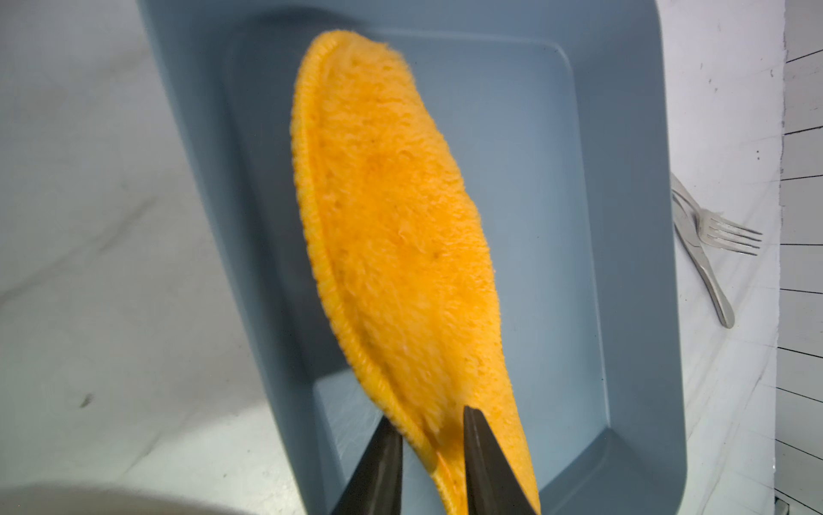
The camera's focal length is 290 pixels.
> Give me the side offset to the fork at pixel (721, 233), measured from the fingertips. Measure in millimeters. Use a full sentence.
For the fingers to line up with the fork at pixel (721, 233), the hand should shift 279 mm right.
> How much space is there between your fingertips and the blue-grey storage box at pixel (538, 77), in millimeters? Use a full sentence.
The straight-line distance between the gripper tips and the blue-grey storage box at pixel (538, 77) is 158 mm.
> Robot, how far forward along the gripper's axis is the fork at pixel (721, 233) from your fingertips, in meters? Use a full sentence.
The forward offset of the fork at pixel (721, 233) from the gripper's fingertips along the approach axis is 0.187 m.
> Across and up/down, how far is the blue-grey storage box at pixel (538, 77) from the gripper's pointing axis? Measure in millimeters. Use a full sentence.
The in-plane displacement from the gripper axis to the blue-grey storage box at pixel (538, 77) amounts to 59 mm right and 98 mm up.
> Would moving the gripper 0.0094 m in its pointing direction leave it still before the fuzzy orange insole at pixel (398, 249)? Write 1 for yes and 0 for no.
1
